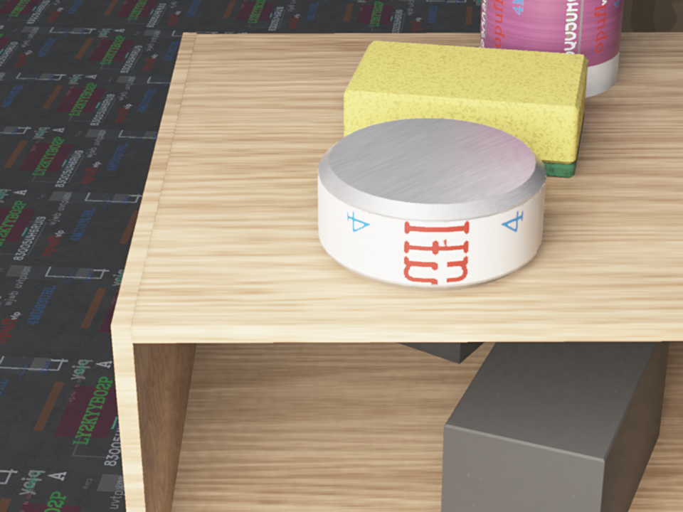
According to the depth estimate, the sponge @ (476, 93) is 26 inches from the camera.
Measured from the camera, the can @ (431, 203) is 22 inches away.
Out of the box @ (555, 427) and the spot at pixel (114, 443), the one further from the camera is the spot at pixel (114, 443).
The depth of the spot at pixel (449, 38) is 32 inches.
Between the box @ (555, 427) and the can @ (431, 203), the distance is 5 inches.
